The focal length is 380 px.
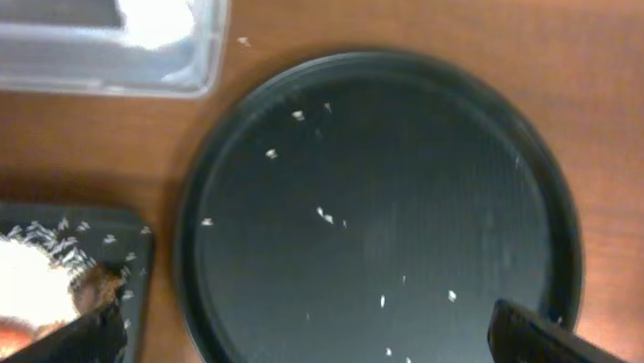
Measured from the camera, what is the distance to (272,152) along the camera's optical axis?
35.3cm

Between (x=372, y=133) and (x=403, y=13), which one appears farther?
(x=403, y=13)

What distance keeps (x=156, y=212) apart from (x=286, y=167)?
12.4 centimetres

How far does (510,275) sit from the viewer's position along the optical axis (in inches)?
13.80

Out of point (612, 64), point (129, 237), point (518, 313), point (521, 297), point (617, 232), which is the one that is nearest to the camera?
point (518, 313)

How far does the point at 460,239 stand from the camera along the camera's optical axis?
35.4 cm

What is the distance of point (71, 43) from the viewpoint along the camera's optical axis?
0.359 m

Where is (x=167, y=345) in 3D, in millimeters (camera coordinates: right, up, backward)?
(-132, -139, -311)

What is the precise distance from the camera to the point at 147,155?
1.131 ft

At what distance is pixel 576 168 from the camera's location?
386mm

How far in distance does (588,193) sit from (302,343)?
31.7cm

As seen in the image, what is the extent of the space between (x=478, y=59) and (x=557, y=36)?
99mm

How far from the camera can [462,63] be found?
40.0 cm

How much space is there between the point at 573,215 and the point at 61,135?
1.602ft

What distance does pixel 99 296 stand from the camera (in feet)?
0.999

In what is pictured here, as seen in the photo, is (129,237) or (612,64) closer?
(129,237)

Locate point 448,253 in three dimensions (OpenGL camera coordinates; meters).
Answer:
(0.117, -0.067, -0.350)

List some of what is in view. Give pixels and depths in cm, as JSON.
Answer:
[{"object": "tub", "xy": [78, 66], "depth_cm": 35.4}, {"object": "black bin", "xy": [130, 240], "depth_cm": 32.1}, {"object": "round black tray", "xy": [402, 211], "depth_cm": 35.5}]
